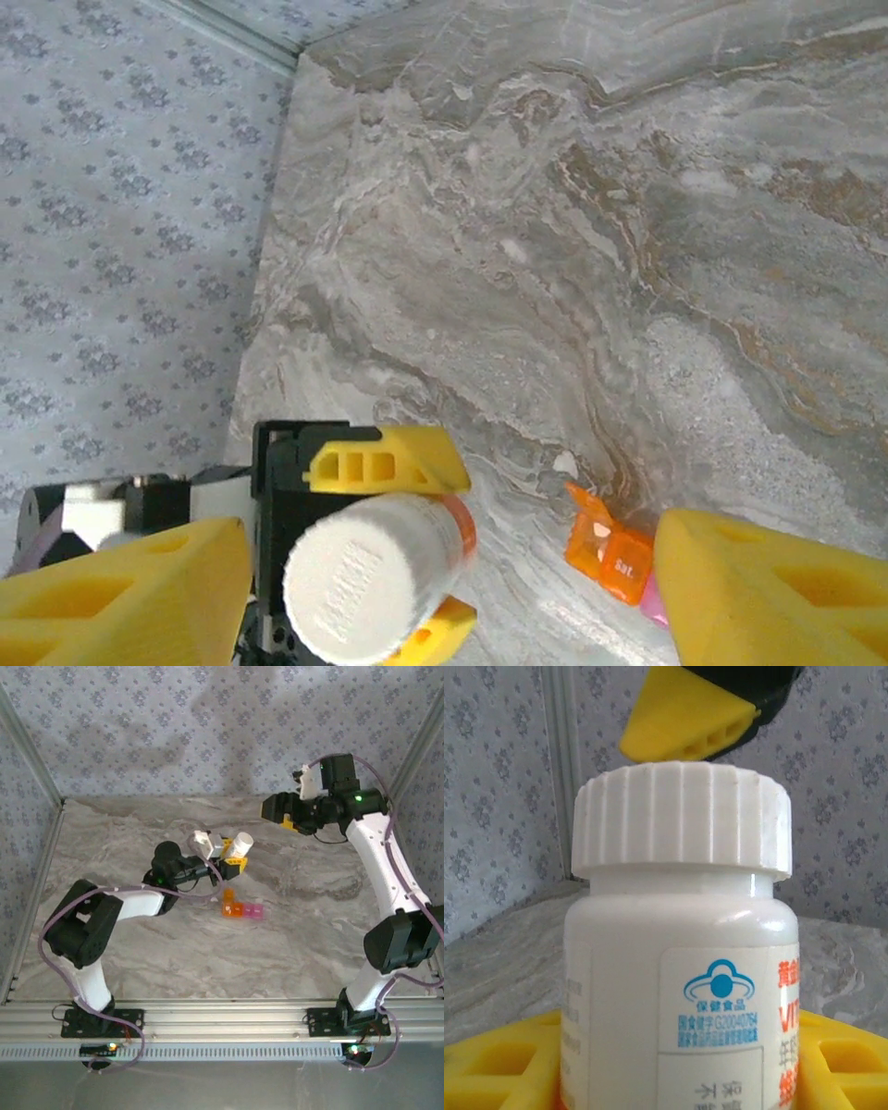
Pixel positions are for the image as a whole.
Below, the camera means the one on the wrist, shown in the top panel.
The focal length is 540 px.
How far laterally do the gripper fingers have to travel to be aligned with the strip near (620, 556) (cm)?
11.2 to the right

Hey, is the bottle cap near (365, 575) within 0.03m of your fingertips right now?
No.

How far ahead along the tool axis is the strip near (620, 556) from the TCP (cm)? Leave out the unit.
18.2

